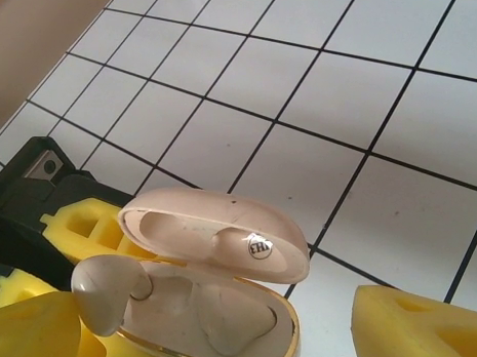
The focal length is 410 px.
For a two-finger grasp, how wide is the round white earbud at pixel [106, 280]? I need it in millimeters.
About 19 millimeters.
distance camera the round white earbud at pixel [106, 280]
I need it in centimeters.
About 10 centimeters.
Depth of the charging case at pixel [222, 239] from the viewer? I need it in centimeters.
About 11 centimeters.
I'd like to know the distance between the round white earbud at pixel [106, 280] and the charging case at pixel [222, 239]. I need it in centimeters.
About 3 centimeters.
